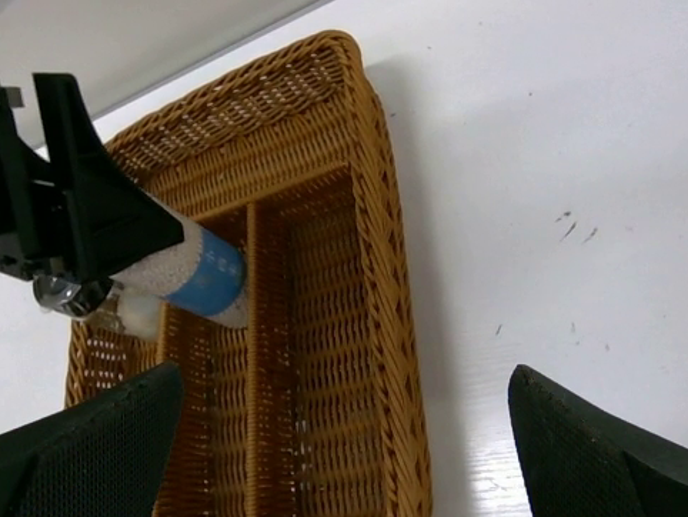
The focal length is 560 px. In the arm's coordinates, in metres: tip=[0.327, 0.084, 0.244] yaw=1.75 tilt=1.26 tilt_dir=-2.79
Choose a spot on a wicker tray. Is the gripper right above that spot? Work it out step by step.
Wicker tray: pixel (297, 490)
Where the gripper would land: (537, 450)
Gap right in the picture ≈ -0.161 m
Gap up in the picture ≈ -0.022 m
Picture right, in the arm's axes = (cos(yaw), sin(yaw)) = (cos(1.75), sin(1.75)) = (-0.178, 0.984)
Picture up, in the arm's axes = (-sin(yaw), cos(yaw)) = (-0.984, -0.178)
Move = gap right × picture right + gap up × picture up = -0.161 × (-0.178, 0.984) + (-0.022) × (-0.984, -0.178) = (0.050, -0.155) m
Target = tip + move = (0.327, 0.084) + (0.050, -0.155) = (0.377, -0.071) m
Length of the move = √(0.050² + (-0.155)²) = 0.163 m
Lined up (within 0.02 m)? 0.163 ≥ 0.02, so no
